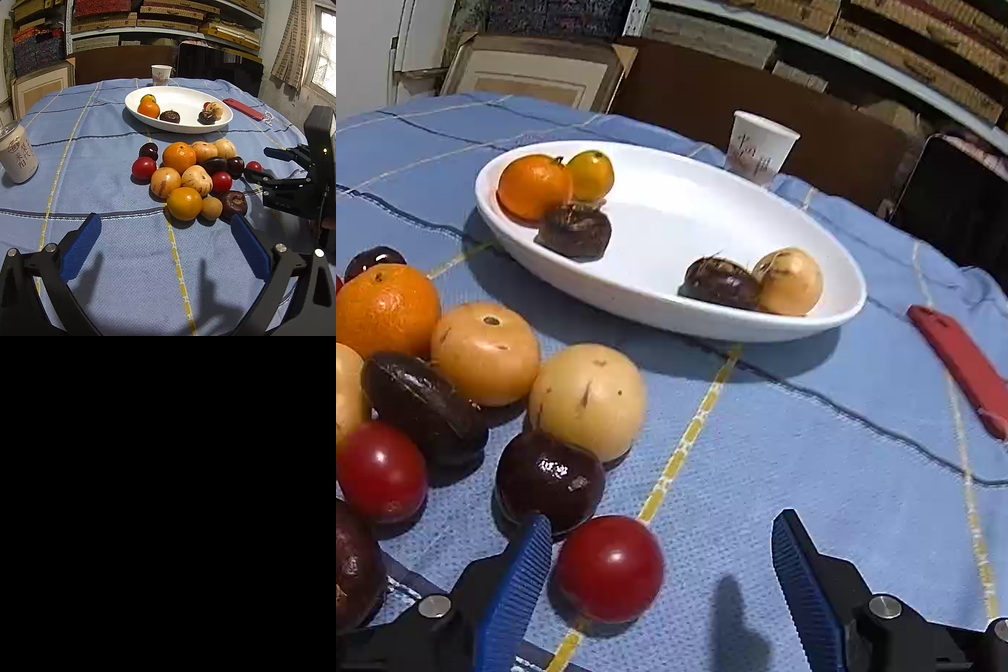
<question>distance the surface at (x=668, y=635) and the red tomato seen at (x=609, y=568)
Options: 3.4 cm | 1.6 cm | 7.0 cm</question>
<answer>3.4 cm</answer>
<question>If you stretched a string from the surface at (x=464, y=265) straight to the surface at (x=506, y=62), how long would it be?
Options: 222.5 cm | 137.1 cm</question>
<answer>137.1 cm</answer>
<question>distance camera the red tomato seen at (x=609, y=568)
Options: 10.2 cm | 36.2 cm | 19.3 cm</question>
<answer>10.2 cm</answer>
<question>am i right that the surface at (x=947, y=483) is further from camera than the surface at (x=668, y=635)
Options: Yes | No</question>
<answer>Yes</answer>
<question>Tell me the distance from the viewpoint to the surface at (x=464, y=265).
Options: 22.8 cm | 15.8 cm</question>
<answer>22.8 cm</answer>
